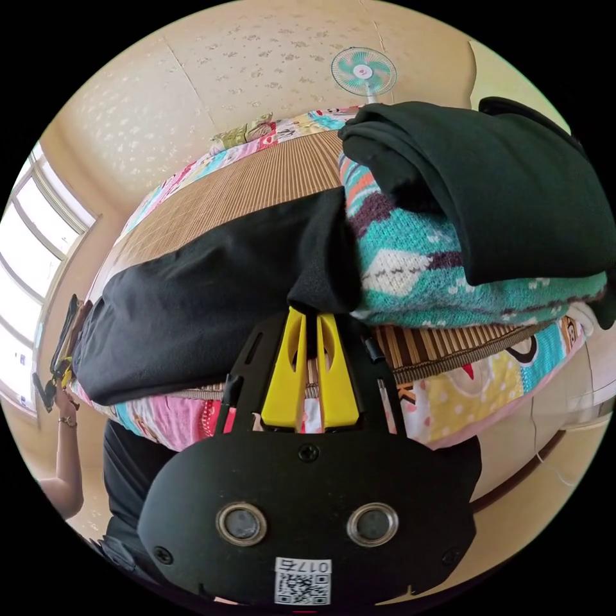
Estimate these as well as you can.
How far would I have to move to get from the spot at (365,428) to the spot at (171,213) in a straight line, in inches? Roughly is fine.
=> ~28 inches
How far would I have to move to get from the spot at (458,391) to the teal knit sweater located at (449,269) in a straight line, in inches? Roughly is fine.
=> ~4 inches
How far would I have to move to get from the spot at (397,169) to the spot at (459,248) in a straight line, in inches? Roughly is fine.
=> ~2 inches
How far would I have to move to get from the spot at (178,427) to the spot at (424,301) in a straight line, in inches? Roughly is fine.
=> ~10 inches
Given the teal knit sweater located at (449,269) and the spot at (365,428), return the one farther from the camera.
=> The teal knit sweater located at (449,269), by depth.
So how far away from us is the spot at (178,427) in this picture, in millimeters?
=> It's about 145 millimeters away.
